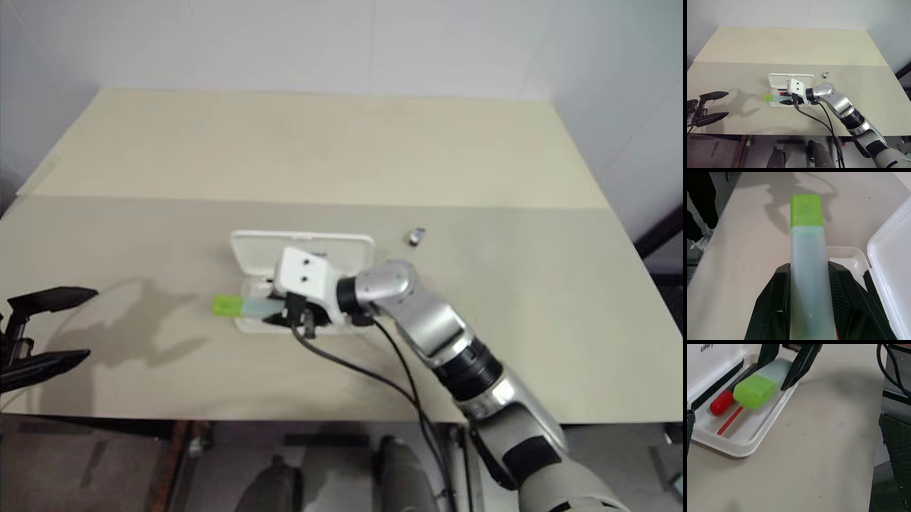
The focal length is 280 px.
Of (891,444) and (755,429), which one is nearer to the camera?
(891,444)

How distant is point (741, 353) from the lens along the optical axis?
1.256 ft

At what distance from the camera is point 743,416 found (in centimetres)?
31.1

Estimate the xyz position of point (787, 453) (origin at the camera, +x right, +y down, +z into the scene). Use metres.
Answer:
(-0.012, 0.026, 0.289)

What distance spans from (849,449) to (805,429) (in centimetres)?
5.4

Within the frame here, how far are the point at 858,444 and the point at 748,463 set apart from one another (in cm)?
13.1

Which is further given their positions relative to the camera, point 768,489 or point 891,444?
point 768,489

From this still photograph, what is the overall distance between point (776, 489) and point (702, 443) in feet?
0.291

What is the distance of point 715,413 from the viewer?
296 mm

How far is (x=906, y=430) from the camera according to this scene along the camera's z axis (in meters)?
0.090

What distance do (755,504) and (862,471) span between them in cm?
11.8

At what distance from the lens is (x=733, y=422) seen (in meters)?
0.298

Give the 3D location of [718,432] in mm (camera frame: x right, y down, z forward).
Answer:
(-82, 4, 276)

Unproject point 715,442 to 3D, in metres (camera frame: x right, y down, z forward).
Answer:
(-0.080, 0.013, 0.258)

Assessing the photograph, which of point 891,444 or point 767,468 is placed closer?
point 891,444

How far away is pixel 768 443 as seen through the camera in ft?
0.964

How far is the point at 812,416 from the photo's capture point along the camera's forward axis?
34.8 centimetres

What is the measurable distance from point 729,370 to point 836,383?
165 millimetres

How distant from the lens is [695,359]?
11.04 inches

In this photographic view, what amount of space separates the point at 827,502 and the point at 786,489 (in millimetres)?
38

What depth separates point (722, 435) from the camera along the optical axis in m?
0.279
